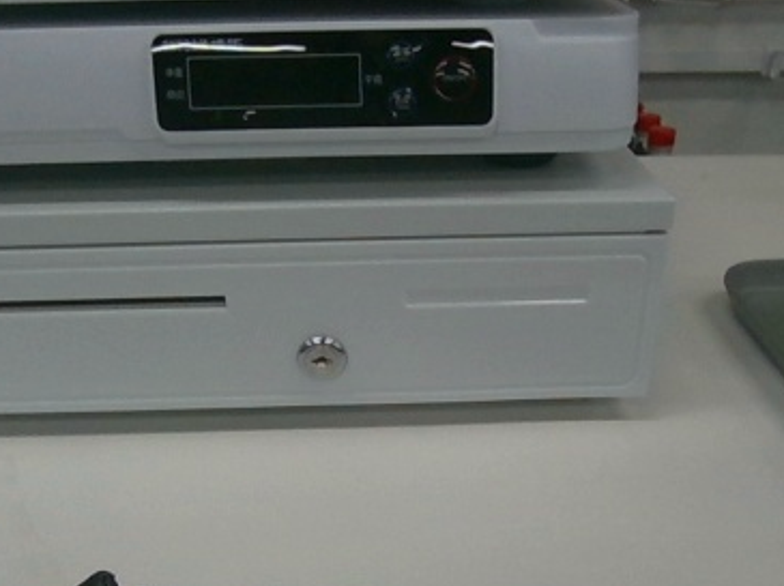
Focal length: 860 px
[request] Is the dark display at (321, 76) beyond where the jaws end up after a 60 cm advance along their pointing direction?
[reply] no
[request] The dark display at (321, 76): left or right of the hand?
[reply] left
